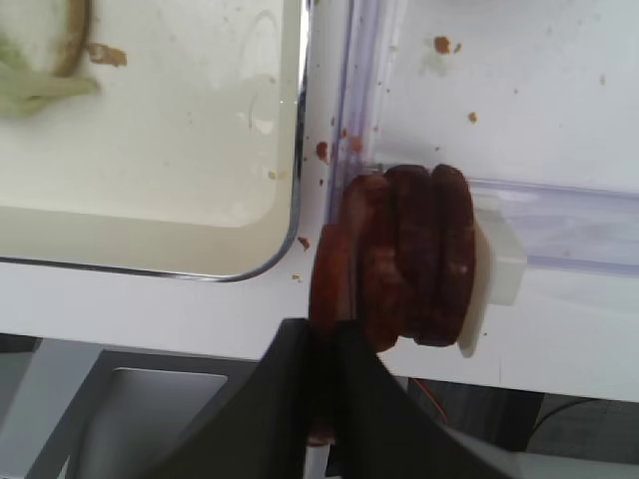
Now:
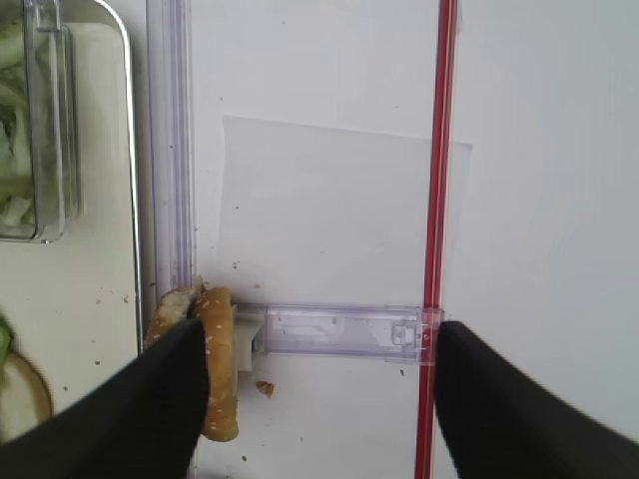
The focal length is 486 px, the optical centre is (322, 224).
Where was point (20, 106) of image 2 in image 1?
out of view
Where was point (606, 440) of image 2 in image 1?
on the gripper
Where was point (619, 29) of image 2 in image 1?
out of view
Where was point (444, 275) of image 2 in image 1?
out of view
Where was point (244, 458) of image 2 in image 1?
[471, 116]
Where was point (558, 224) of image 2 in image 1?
out of view
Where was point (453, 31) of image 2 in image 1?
out of view
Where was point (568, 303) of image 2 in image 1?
out of view
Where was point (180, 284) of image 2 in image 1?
out of view
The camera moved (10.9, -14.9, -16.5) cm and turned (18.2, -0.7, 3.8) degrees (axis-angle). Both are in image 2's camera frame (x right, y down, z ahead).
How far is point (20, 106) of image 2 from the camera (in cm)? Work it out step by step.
Same point in image 1: out of view, so can't triangulate
Depth by eye ~ 28.6 cm
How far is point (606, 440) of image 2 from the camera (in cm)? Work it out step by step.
Same point in image 1: it moves with the camera, so can't triangulate
Depth by eye ~ 7.0 cm
